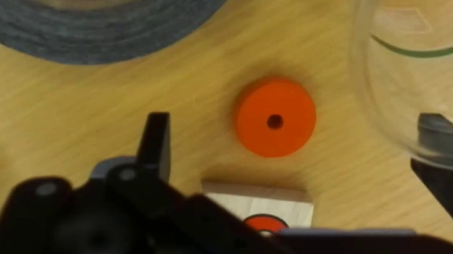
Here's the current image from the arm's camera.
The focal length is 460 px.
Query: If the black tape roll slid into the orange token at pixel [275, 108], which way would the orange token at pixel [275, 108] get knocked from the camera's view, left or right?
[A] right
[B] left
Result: A
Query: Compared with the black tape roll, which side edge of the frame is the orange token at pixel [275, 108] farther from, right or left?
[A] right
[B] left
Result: B
